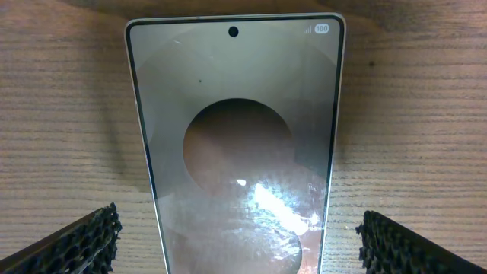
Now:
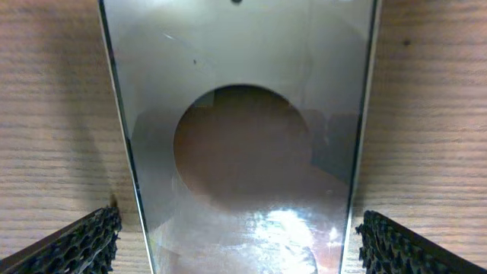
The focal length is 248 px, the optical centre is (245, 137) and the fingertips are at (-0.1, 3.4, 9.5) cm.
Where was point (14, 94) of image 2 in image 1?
[53, 105]
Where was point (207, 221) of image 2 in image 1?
[210, 209]
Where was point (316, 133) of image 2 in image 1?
[298, 138]
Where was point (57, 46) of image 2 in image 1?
[89, 67]
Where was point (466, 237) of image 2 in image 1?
[430, 225]
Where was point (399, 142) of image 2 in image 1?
[368, 144]
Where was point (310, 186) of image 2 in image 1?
[294, 180]
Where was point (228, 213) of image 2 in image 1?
[228, 202]
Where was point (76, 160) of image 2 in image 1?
[102, 159]
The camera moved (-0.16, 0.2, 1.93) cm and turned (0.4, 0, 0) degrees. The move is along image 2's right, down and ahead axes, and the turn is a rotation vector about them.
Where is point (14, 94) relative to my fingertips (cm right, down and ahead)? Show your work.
Match in image 1: (53, 105)
Lens distortion: small
With the camera's turn undone = (53, 105) rotated by (-0.4, 0, 0) degrees = (53, 107)
Disparity in x = 53 - 14 = 39 px
Pixels from centre = 53 - 245 = -192 px
Depth = (focal length × move right - pixels from centre × move ahead) / disparity = (248 × (-0.16) - (-192) × 1.93) / 39 = (-39.68 - (-370.56)) / 39 = 330.88 / 39 = 8.5 cm
Right of the camera = (x - centre x) × depth / focal length = (14 - 245) × 8.5 / 248 = -7.9 cm
Down from the camera = (y - centre y) × depth / focal length = (94 - 137) × 8.5 / 248 = -1.5 cm
From the fingertips = (right, down, depth) - fingertips = (-7.9, -1.5, 8.5) - (-0.1, 3.4, 9.5) = (-7.8, -4.9, -1.0) cm
Between the fingers? no
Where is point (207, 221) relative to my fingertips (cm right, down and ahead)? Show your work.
Match in image 1: (210, 209)
Lens distortion: small
With the camera's turn undone = (210, 209) rotated by (-0.4, 0, 0) degrees = (210, 211)
Disparity in y = 211 - 221 = -10 px
Pixels from centre = 211 - 137 = 74 px
Depth = (focal length × move down - pixels from centre × move ahead) / disparity = (248 × 0.2 - 74 × 1.93) / (-10) = (49.6 - 142.82) / (-10) = -93.22 / (-10) = 9.3 cm
Right of the camera = (x - centre x) × depth / focal length = (207 - 245) × 9.3 / 248 = -1.4 cm
Down from the camera = (y - centre y) × depth / focal length = (221 - 137) × 9.3 / 248 = 3.2 cm
From the fingertips = (right, down, depth) - fingertips = (-1.4, 3.2, 9.3) - (-0.1, 3.4, 9.5) = (-1.3, -0.2, -0.2) cm
Between the fingers? yes
